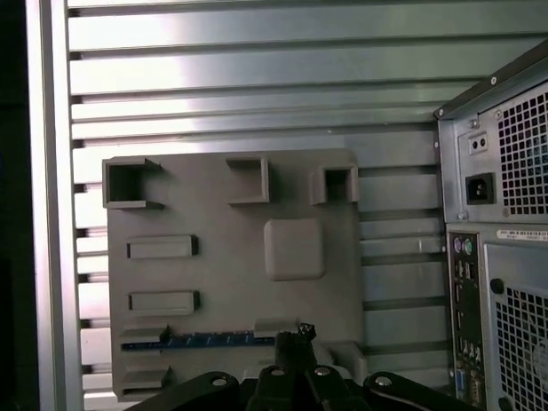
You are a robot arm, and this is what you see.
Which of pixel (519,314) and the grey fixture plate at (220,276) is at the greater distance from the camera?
grey fixture plate at (220,276)
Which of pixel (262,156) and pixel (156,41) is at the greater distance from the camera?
pixel (156,41)
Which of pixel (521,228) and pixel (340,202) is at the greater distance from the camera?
pixel (340,202)
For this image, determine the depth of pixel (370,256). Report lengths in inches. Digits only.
12.3
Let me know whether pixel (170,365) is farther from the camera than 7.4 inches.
Yes.
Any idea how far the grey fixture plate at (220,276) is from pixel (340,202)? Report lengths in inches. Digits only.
4.8
